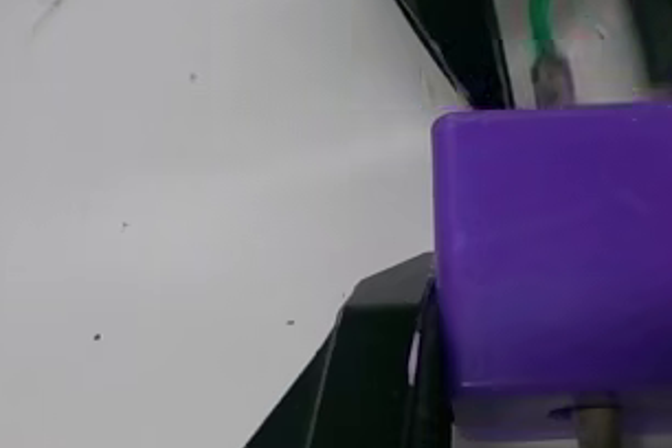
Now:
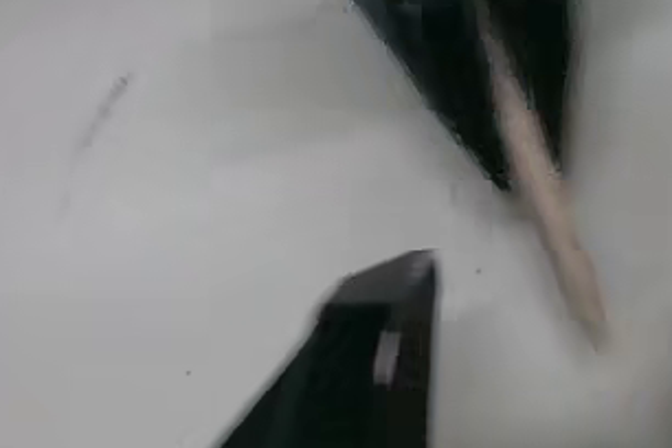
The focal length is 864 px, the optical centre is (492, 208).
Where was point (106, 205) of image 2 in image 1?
[63, 68]
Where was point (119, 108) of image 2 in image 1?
out of view
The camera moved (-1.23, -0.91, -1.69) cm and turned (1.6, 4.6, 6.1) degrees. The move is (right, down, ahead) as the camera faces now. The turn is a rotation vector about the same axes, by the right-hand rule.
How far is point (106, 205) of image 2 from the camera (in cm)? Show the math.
Same point in image 1: (63, 68)
Lens distortion: small
Corrected for the turn = (63, 68) rotated by (-1.6, -4.6, -6.1) degrees = (-37, 139)
Disparity in x = -37 - 106 = -143 px
Pixels from centre = -37 - 492 = -529 px
Depth = (focal length * move right - pixels from centre * move ahead) / disparity = (864 * (-1.23) - (-529) * (-1.69)) / (-143) = (-1062.72 - 894.01) / (-143) = -1956.73 / (-143) = 13.7 cm
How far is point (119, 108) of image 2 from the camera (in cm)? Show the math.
Same point in image 1: out of view, so can't triangulate
Depth ~ 14.2 cm
